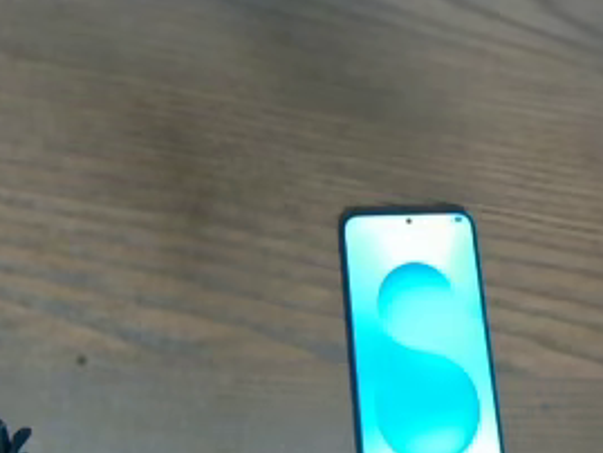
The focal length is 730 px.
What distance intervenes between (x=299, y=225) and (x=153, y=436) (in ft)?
0.408

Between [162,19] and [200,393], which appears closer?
[200,393]

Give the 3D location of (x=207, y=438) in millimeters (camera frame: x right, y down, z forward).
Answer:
(-43, 99, 350)

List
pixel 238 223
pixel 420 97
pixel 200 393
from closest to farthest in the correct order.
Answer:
pixel 200 393
pixel 238 223
pixel 420 97

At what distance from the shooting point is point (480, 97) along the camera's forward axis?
1.397 feet

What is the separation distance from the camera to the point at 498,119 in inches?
16.70

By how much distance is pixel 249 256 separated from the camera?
1.231 ft

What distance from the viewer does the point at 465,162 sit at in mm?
413

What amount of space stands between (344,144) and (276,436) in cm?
15.7

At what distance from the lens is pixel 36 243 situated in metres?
0.358

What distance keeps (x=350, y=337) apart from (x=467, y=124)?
5.69 inches

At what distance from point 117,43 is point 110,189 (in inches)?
3.18

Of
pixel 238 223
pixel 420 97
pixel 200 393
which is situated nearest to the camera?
pixel 200 393

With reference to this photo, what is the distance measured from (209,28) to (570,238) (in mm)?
238

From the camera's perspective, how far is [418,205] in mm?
400

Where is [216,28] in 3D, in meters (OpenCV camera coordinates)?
(-0.046, -0.110, 0.404)

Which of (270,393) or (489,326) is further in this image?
(489,326)

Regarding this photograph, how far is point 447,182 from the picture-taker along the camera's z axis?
0.407 metres

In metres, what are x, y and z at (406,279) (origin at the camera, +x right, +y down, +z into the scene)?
(0.056, 0.027, 0.379)

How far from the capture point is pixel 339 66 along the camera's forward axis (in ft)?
1.355

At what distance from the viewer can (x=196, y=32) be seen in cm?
40.1

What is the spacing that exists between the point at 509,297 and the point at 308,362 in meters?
0.119

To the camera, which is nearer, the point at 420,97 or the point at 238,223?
the point at 238,223
